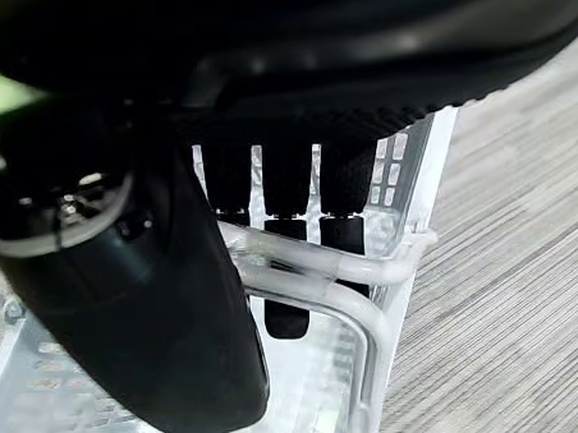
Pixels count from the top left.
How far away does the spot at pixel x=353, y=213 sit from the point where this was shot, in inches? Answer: 5.8 inches
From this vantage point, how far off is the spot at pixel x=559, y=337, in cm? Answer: 63.3 centimeters
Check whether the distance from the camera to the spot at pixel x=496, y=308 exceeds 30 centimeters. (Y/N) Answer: Y
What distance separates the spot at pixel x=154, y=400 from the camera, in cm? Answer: 7.4 centimeters
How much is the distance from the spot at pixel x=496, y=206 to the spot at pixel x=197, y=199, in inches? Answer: 31.2 inches
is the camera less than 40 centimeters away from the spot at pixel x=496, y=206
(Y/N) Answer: N
